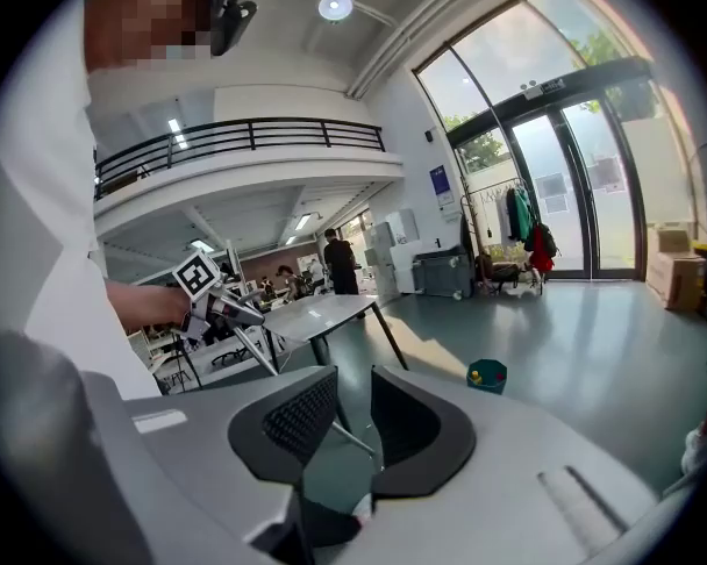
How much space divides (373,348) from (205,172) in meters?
3.045

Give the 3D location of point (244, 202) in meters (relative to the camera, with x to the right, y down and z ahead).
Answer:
(-1.997, -1.466, 2.774)

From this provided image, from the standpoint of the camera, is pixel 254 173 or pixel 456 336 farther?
pixel 254 173

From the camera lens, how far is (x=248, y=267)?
15.236ft

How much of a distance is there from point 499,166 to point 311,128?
10.171 ft

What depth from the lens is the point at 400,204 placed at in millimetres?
3494

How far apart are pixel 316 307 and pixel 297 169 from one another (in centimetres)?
207.0

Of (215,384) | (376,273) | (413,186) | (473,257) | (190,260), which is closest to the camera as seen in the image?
(190,260)

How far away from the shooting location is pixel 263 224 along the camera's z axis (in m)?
4.178

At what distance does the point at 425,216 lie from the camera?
3.117 meters

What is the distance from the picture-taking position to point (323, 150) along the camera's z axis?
2308 millimetres

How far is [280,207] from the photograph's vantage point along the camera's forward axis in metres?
3.564

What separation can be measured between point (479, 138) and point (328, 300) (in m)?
3.313

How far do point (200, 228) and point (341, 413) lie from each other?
144.75 inches

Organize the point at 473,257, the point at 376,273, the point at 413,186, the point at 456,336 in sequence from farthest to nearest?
the point at 376,273 → the point at 413,186 → the point at 473,257 → the point at 456,336

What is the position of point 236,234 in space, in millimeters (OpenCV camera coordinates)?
(-3087, -1278, 4069)

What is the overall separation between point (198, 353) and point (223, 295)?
3283 mm

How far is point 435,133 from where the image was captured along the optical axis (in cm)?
224.7

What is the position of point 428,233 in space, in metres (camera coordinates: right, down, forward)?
(1.446, -0.955, 3.180)

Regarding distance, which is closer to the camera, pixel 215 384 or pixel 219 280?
pixel 219 280

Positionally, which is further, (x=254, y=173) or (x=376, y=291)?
(x=376, y=291)

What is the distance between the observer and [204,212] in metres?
2.428

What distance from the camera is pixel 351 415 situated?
1067 millimetres
